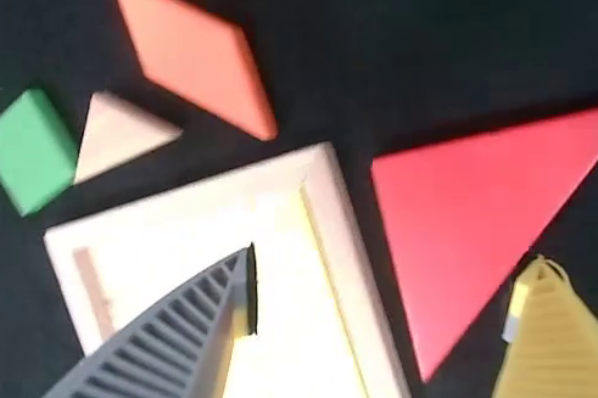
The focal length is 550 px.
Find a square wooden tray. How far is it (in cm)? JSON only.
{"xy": [184, 207], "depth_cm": 19.4}
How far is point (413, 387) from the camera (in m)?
0.18
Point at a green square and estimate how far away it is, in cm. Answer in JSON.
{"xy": [27, 150], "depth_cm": 21.5}
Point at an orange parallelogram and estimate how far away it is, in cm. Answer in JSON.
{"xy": [191, 54], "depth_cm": 18.0}
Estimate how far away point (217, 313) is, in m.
0.10
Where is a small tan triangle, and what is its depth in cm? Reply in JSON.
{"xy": [118, 133], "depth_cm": 19.8}
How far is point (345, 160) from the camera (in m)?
0.18
